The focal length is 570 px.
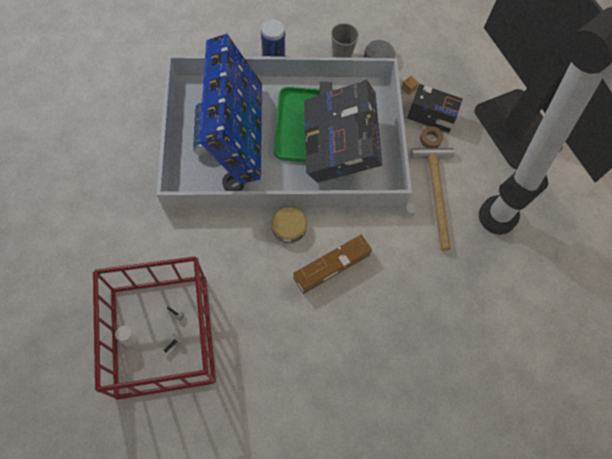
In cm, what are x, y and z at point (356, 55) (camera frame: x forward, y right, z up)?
(159.9, 14.3, 49.3)

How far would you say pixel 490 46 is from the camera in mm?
1631

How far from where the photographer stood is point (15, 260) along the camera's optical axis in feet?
4.372

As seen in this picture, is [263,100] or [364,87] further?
[263,100]

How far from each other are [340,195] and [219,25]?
0.649 metres

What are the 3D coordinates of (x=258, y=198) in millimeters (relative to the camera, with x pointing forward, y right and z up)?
(1361, -114, 73)

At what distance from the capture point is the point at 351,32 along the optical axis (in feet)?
5.026

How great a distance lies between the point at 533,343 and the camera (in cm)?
129.9

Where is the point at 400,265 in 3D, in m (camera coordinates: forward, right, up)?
(1.362, 0.228, -0.087)

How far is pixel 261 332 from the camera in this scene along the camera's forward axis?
1288 mm

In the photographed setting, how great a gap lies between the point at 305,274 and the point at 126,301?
41.1 cm

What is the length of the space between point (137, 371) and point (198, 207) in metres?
0.403

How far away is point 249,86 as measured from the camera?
142.9 centimetres

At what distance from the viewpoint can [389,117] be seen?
59.81 inches

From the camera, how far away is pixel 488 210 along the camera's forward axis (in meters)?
1.388

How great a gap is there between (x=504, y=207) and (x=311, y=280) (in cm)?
48.7

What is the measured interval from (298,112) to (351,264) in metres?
0.447

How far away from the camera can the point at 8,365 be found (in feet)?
4.077

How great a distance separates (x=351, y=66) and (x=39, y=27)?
0.864m
